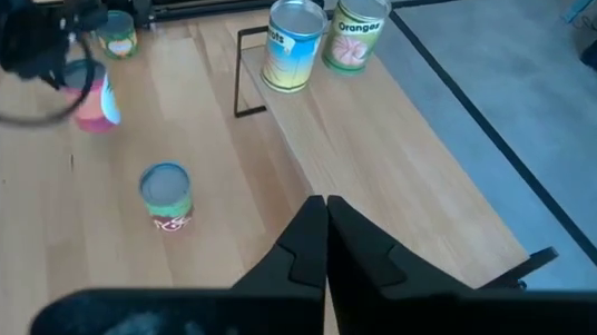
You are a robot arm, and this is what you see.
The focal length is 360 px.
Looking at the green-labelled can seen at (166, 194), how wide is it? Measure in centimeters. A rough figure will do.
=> approx. 6 cm
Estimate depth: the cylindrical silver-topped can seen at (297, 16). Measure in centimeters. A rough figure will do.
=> approx. 42 cm
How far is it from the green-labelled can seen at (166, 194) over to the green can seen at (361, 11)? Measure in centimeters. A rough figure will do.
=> approx. 34 cm
